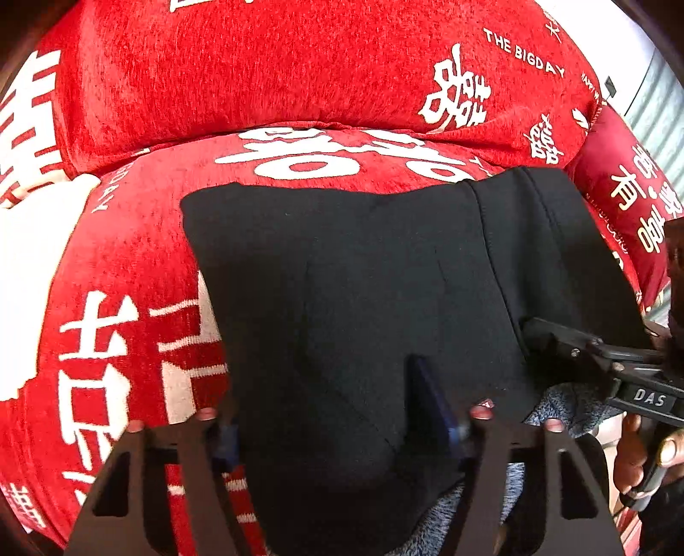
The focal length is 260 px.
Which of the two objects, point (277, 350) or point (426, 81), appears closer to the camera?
point (277, 350)

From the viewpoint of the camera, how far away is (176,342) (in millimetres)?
138

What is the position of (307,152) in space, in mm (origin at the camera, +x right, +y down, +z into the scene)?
(-46, -176, 297)

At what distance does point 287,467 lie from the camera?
0.09 m

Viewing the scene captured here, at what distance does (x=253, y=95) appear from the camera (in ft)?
0.92

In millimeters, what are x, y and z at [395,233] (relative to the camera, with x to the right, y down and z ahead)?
(29, -34, 146)

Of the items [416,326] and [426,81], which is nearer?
[416,326]

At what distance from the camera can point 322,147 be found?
1.019 feet

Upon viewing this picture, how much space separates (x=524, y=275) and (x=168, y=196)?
0.32m

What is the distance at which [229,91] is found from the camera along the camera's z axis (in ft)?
0.85

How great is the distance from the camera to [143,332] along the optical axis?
13.6 centimetres

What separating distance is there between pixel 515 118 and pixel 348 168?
0.46m

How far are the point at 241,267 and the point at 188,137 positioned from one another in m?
0.34

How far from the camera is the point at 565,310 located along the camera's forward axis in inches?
4.96

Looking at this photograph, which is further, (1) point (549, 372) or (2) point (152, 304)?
(2) point (152, 304)

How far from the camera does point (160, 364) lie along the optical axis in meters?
0.13

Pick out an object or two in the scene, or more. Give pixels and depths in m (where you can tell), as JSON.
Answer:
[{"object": "black fabric pants", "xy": [364, 274], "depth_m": 0.134}, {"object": "blue-grey speckled fleece cloth", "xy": [569, 402]}]

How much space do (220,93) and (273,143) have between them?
0.12m
